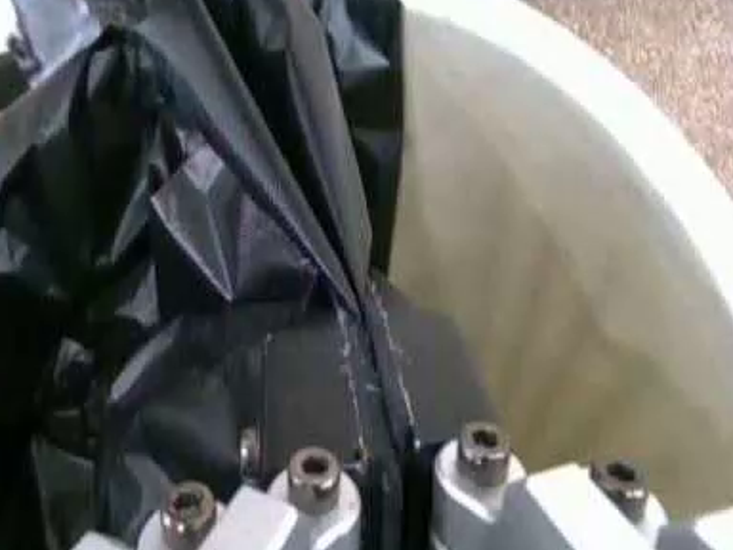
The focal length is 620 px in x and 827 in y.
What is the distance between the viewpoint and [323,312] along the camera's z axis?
130mm

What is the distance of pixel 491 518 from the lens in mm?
88

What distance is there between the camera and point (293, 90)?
134mm

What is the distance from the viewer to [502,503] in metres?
0.090

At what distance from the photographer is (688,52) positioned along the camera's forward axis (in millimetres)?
516
